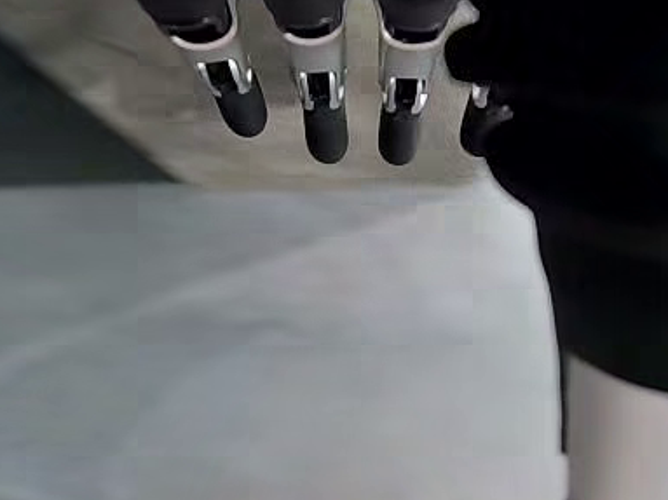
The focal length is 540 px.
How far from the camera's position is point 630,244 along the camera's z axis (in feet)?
0.18

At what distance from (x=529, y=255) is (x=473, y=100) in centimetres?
13.7

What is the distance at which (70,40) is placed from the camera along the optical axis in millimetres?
149

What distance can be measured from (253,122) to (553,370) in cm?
15.7

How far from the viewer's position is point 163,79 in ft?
0.54

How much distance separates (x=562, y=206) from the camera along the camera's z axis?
5.7 centimetres

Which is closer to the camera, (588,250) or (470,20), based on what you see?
(588,250)

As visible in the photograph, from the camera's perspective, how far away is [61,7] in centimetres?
13.7

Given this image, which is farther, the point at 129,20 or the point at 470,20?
the point at 129,20

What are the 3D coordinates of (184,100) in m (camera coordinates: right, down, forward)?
(-0.047, -0.047, 0.176)

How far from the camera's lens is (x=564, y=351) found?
0.07m

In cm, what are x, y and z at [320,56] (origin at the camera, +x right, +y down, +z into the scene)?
(-0.3, -4.8, 13.5)

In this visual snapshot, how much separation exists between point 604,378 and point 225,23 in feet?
0.34

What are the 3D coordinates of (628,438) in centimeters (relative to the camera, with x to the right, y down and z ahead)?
(3.8, 2.4, 6.8)

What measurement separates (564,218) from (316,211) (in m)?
0.21

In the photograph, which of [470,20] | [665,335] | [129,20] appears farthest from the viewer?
[129,20]

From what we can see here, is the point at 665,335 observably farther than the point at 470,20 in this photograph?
No

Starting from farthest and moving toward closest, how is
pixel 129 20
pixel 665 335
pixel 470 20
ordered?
pixel 129 20, pixel 470 20, pixel 665 335

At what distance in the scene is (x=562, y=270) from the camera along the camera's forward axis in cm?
6.3

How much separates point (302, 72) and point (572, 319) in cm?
10.2

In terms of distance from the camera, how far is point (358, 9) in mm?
137

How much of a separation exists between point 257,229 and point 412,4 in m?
0.20

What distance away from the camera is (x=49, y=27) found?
14.5 centimetres
